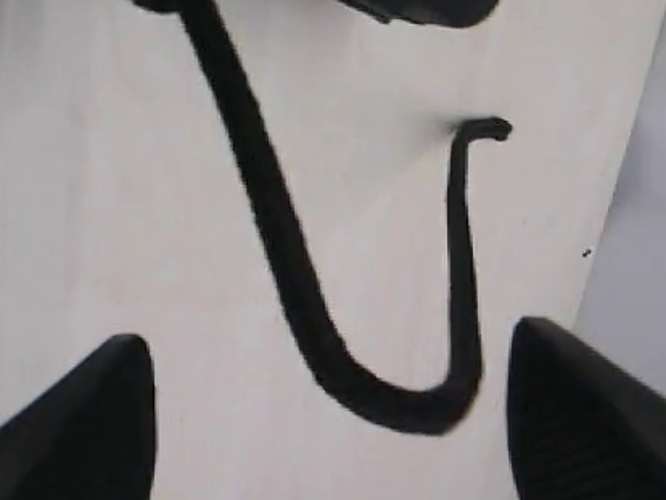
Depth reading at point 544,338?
approximately 11.0 centimeters
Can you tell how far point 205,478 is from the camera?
approximately 30.3 centimeters
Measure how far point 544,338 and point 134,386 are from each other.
approximately 5.6 centimeters
